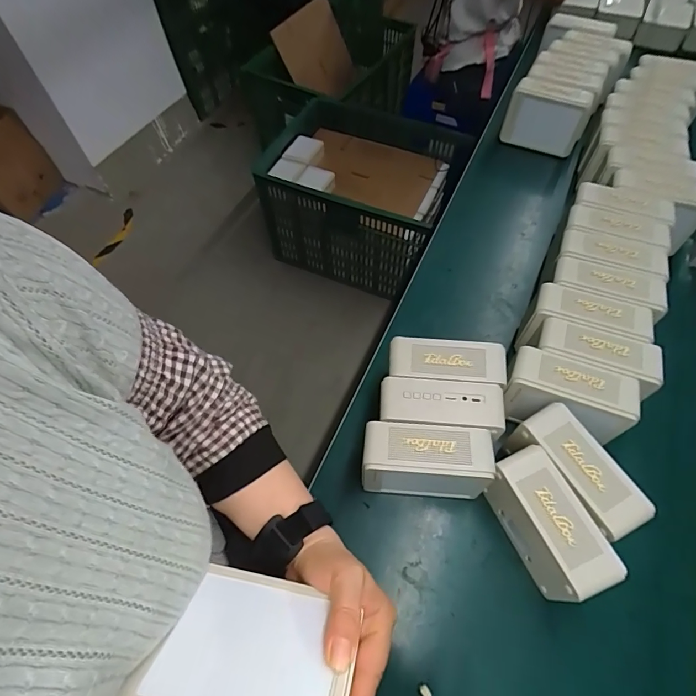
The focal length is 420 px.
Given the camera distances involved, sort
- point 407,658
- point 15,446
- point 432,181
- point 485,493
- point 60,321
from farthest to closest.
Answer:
1. point 432,181
2. point 485,493
3. point 407,658
4. point 60,321
5. point 15,446

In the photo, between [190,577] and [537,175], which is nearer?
[190,577]

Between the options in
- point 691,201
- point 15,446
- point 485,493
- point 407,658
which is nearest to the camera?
point 15,446

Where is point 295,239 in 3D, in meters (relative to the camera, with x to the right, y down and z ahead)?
(-0.199, -0.414, 1.611)

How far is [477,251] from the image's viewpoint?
73.1 cm

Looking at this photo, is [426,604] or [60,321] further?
[426,604]

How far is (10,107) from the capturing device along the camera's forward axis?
1.754 metres

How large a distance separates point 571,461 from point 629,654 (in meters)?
0.220

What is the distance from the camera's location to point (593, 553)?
0.393 metres

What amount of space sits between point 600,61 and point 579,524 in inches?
33.96

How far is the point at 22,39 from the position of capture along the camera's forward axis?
1960 millimetres

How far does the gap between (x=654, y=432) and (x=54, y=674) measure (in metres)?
0.608

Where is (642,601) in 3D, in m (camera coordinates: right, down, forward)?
(0.323, 0.278, 0.464)

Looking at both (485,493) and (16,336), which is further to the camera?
(485,493)

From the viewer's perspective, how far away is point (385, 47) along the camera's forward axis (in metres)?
2.047

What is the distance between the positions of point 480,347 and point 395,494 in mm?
210

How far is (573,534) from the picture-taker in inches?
15.81

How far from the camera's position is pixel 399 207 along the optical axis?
1568 millimetres

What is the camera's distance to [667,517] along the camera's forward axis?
0.493 metres

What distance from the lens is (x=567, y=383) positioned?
1.586ft

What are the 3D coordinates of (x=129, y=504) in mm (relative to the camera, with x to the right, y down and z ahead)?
(-115, 82, 223)

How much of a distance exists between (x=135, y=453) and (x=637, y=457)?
536 millimetres

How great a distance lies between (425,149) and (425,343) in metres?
1.310
